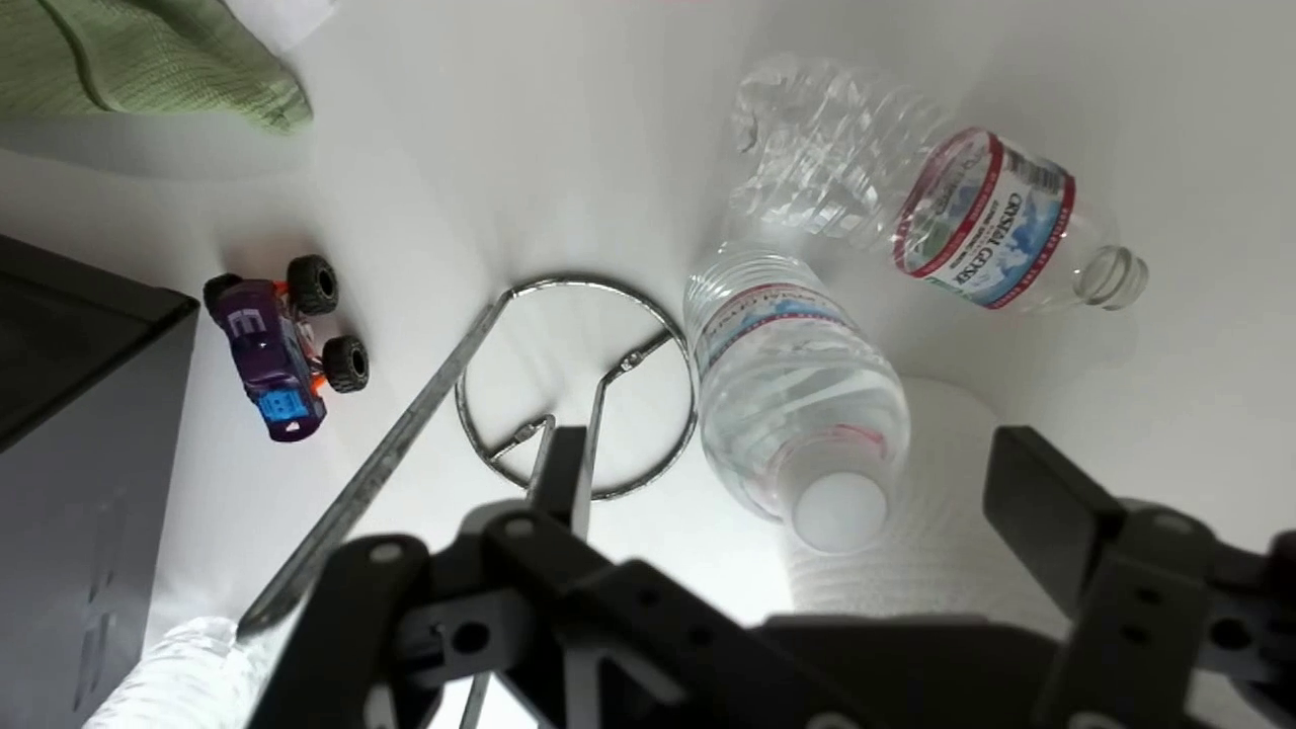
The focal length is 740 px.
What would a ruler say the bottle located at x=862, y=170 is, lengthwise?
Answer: About 19.4 cm.
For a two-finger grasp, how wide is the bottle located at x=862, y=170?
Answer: About 6.5 cm.
